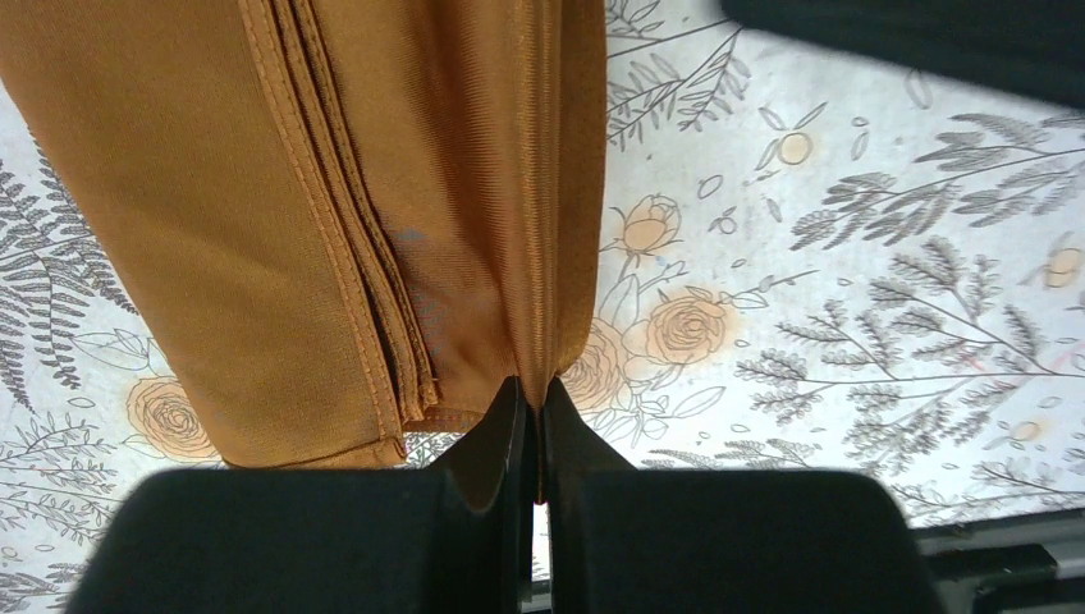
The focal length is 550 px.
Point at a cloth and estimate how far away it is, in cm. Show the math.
Pixel: (325, 156)
Endpoints: (96, 233), (598, 233)
Span in the image = 598 - 96 = 502 px
Actual span ≈ 15.1 cm
Distance = focal length · actual span / span in the image = 550 · 15.1 / 502 = 16.5 cm
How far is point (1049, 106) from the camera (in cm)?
15.3
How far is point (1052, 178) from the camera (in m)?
0.16
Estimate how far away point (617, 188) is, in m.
0.16
